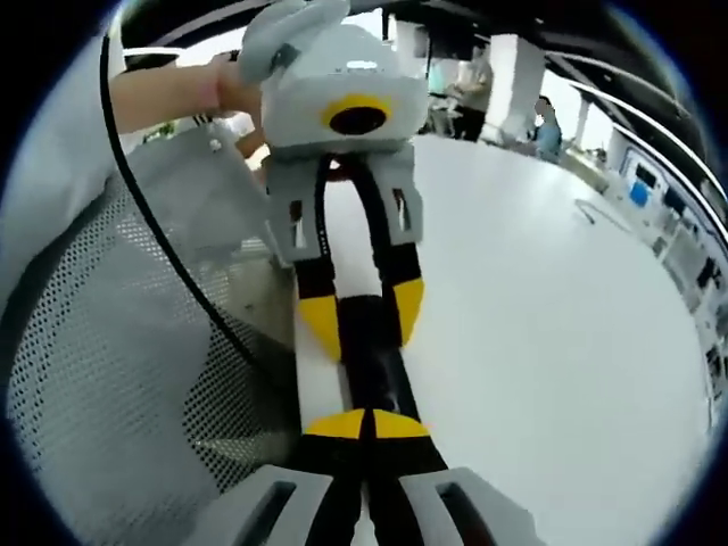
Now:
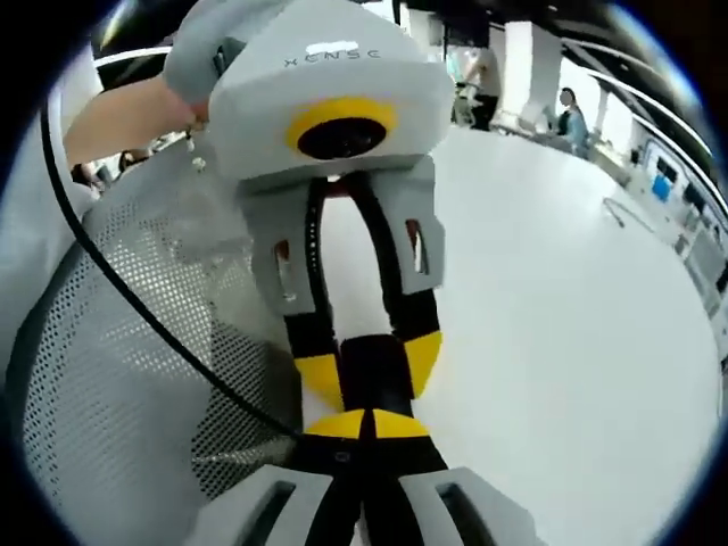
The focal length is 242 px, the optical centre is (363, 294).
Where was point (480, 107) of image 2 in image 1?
[460, 118]
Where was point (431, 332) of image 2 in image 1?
[415, 279]
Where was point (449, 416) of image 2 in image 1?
[440, 365]
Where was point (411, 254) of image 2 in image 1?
[396, 213]
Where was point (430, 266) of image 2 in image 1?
[412, 224]
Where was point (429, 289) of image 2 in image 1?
[412, 243]
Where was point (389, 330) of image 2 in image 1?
[380, 294]
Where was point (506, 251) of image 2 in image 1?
[481, 238]
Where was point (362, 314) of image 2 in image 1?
[356, 281]
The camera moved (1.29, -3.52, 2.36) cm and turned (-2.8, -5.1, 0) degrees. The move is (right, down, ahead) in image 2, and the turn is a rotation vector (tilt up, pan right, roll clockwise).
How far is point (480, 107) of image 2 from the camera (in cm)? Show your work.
In image 1: (460, 118)
Lens distortion: too large to triangulate
Depth ~ 154.5 cm
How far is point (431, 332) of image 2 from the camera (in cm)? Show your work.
In image 1: (415, 279)
Lens distortion: small
With the camera's turn undone = (415, 279) rotated by (2.8, 5.1, 0) degrees = (438, 267)
Shift in y = 267 - 332 = -65 px
Pixels from centre = 267 - 294 = -27 px
Depth = (focal length * move down - pixels from centre * move ahead) / shift = (242 * (-3.52) - (-27) * 2.36) / (-65) = (-851.84 - (-63.72)) / (-65) = -788.12 / (-65) = 12.1 cm
